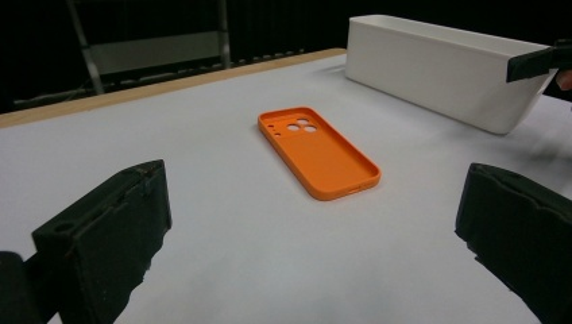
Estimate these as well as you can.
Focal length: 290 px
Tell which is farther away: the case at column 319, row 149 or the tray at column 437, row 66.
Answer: The tray.
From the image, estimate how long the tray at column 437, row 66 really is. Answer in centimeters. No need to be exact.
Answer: 26 cm.
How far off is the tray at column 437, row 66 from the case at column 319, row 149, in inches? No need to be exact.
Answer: 8 in.
